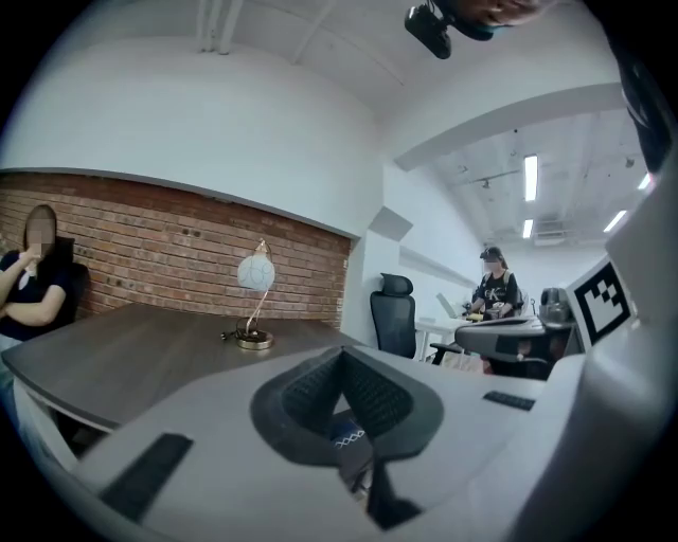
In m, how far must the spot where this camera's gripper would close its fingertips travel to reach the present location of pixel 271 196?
0.942

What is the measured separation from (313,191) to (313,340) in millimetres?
883

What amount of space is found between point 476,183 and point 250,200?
3.358 metres

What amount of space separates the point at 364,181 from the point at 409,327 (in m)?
1.224

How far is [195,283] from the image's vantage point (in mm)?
707

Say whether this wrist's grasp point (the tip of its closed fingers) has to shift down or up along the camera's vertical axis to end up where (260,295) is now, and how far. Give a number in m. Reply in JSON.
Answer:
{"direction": "down", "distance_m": 0.108}

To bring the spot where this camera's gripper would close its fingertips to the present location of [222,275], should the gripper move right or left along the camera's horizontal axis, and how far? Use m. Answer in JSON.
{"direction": "left", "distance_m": 0.669}

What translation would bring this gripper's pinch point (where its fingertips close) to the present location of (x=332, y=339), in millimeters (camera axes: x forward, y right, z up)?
(636, -42, -290)

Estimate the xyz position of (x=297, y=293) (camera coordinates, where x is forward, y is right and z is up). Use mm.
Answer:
(1041, -280, -162)

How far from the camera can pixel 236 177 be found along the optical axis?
71.3cm

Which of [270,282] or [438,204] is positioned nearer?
[270,282]

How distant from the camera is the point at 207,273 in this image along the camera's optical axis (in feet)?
2.446

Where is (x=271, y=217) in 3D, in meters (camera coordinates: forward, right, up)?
(0.955, -0.432, 0.335)

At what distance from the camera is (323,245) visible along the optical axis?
3.818 feet

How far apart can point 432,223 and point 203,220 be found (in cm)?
234.1

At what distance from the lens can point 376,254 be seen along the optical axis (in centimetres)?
120.0

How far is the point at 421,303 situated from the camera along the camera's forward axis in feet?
6.018

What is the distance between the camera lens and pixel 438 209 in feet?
6.692

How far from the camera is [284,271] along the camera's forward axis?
999mm

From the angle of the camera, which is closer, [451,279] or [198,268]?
[198,268]

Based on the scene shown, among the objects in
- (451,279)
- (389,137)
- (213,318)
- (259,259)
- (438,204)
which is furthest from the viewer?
(451,279)

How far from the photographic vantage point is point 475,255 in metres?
3.239

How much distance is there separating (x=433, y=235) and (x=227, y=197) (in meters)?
2.176

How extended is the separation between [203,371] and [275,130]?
1.284 m

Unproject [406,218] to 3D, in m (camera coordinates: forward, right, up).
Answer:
(1.170, 0.527, 0.401)

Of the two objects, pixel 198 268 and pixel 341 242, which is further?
pixel 341 242

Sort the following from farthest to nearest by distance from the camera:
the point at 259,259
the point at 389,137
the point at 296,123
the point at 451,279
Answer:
the point at 451,279, the point at 389,137, the point at 296,123, the point at 259,259
